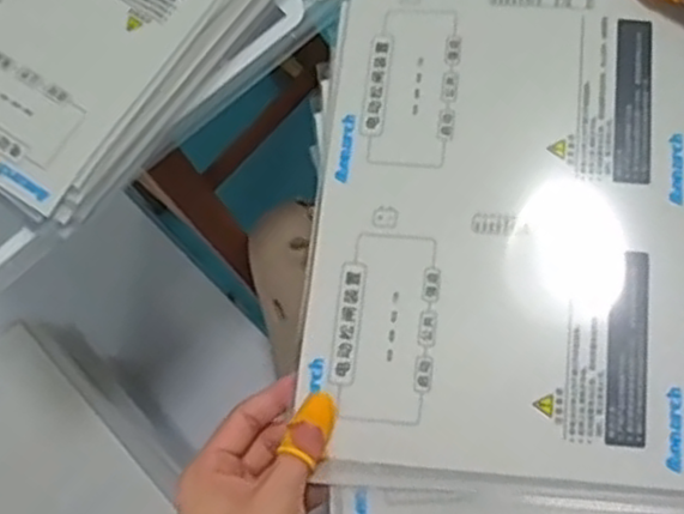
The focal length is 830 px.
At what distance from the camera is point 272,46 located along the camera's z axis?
1.829 feet

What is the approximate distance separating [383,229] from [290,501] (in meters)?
0.143

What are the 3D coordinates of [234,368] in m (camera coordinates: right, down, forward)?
(-0.136, 0.143, 1.165)

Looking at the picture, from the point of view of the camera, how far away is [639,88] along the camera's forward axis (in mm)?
448

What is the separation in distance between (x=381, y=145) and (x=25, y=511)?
0.687 m

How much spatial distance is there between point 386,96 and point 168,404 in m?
0.747

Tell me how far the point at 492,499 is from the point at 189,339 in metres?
0.773

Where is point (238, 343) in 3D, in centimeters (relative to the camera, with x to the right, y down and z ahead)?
(-13.1, 11.1, 117.3)

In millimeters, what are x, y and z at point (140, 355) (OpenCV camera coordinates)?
(-245, 118, 1122)

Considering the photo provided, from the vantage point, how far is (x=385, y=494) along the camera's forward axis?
43.5cm

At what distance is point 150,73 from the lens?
54.8 cm

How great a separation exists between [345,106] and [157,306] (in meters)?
0.713

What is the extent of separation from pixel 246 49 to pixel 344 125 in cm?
11.8

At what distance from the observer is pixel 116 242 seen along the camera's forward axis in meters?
1.117

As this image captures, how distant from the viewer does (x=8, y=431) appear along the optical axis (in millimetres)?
972

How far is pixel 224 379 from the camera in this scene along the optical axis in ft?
3.803

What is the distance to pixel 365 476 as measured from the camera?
1.432 ft

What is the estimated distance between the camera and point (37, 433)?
0.980 metres
